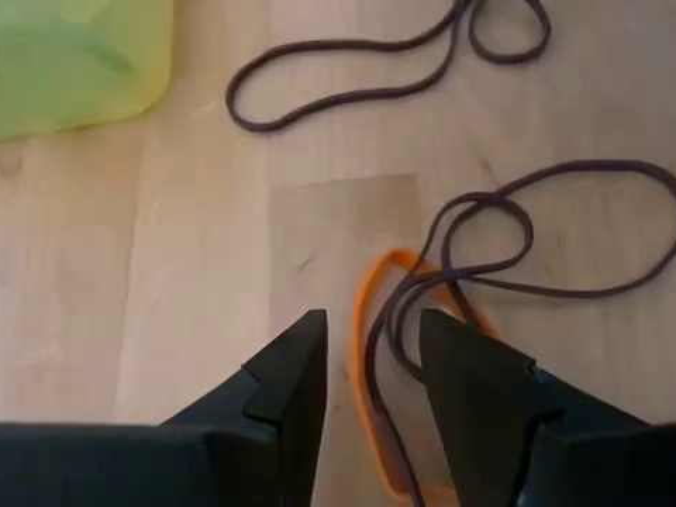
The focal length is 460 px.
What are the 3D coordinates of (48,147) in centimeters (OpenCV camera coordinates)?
(-10.7, -3.9, 16.7)

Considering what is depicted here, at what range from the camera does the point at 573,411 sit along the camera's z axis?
61 millimetres

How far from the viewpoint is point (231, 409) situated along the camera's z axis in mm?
62

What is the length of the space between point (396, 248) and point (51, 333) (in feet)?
0.36

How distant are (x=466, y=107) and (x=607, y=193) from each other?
0.05 meters

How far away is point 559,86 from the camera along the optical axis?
153mm

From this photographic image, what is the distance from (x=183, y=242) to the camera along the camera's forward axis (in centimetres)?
14.7

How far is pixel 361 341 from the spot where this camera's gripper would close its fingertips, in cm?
2.1

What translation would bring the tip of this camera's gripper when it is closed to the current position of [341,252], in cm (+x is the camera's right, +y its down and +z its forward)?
(-0.8, -2.0, 3.1)

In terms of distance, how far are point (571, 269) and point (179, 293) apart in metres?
0.12

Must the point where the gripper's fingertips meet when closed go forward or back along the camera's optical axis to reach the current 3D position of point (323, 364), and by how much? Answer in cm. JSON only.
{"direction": "back", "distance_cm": 1.9}

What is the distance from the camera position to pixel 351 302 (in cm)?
13.5

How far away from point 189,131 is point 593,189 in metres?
0.14

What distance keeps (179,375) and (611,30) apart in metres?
0.18

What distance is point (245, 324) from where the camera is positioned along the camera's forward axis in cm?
13.6

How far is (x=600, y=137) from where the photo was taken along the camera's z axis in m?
0.14

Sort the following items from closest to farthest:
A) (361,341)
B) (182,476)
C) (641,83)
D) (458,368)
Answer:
(182,476) < (458,368) < (361,341) < (641,83)

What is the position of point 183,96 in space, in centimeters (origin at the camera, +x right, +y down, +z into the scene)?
(-5.7, -5.8, 16.9)

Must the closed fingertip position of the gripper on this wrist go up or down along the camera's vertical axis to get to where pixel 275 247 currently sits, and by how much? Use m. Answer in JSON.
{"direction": "up", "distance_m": 0.022}

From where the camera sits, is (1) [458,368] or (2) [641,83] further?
(2) [641,83]

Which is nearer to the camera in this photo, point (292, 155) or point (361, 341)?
point (361, 341)

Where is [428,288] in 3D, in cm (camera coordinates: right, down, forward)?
(2.6, 1.0, 13.3)

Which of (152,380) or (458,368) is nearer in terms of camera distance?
(458,368)

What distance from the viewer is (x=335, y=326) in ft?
0.43

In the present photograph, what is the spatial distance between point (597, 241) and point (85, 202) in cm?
16.6

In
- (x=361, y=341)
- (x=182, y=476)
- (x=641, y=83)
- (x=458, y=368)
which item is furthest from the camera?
(x=641, y=83)

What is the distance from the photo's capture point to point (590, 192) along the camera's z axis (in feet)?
0.46
